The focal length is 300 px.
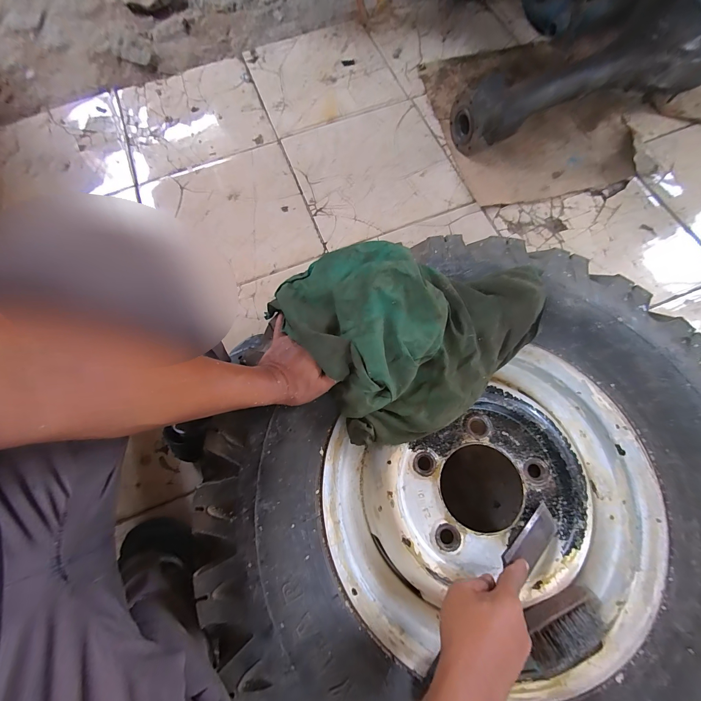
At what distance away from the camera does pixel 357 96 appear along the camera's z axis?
877 mm

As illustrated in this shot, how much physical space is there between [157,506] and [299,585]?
1.259ft

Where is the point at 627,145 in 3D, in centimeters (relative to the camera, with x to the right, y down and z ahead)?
(72.5, -53.5, 78.7)

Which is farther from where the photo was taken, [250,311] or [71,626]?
[250,311]

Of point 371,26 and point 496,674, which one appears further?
point 371,26

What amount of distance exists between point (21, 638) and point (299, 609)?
9.43 inches

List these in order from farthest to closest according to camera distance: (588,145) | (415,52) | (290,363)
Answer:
(415,52) > (588,145) > (290,363)

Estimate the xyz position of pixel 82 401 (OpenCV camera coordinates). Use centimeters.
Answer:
(-18.2, 3.5, 20.4)

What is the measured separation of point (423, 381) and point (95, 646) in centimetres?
41.1

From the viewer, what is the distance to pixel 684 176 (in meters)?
0.775

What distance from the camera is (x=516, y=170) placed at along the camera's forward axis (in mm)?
783

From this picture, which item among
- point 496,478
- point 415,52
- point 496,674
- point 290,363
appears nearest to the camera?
point 496,674

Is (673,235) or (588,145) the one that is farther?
(588,145)

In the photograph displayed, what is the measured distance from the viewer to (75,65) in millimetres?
992

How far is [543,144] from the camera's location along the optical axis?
803 millimetres

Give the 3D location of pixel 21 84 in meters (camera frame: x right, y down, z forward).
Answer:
(-1.035, -0.837, 0.949)

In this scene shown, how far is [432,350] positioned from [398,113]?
814 millimetres

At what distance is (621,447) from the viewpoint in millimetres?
421

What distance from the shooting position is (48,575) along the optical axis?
0.262m

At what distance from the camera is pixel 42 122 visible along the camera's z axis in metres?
0.880

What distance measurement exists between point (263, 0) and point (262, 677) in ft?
5.736

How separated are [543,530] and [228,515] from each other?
0.408 m

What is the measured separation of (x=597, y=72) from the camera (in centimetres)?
74.7
